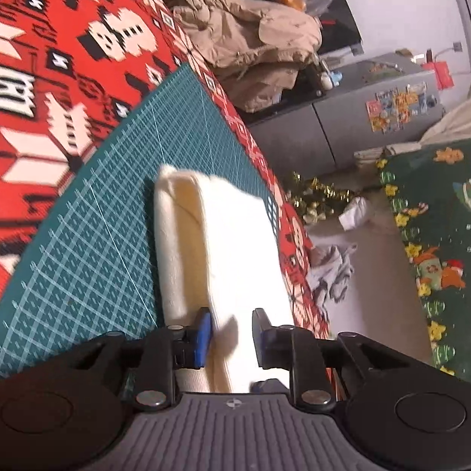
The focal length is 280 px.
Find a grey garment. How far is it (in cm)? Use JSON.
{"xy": [330, 272], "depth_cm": 57.7}
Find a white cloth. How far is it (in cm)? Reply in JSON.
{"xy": [217, 253], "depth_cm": 17.0}
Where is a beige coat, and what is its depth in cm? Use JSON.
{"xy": [255, 44], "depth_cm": 77.5}
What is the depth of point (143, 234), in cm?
18.0
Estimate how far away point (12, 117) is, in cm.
10.1
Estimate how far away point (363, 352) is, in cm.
8.1
